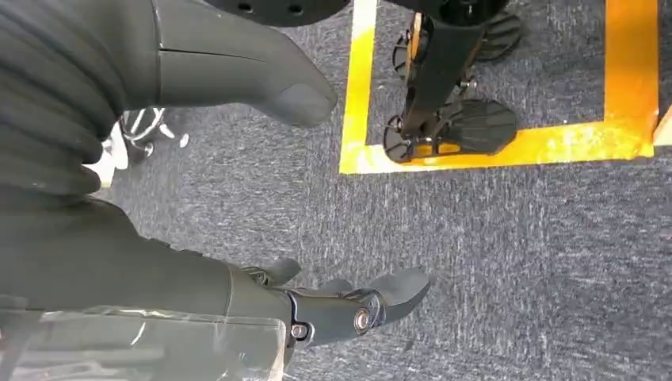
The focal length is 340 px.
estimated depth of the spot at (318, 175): 0.82 m
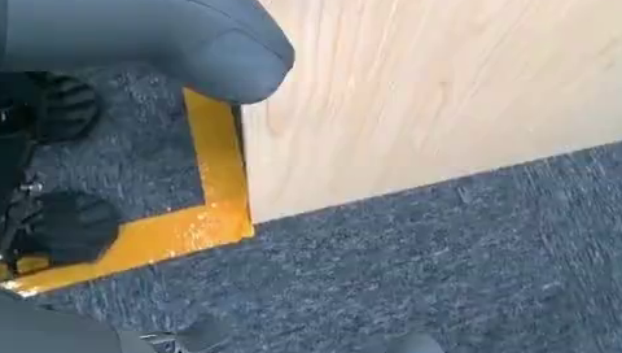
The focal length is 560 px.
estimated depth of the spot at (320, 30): 0.40 m
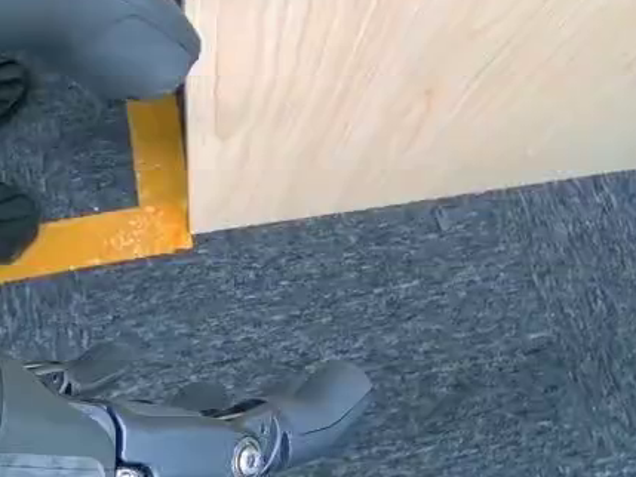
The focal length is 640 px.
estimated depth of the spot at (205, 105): 0.45 m
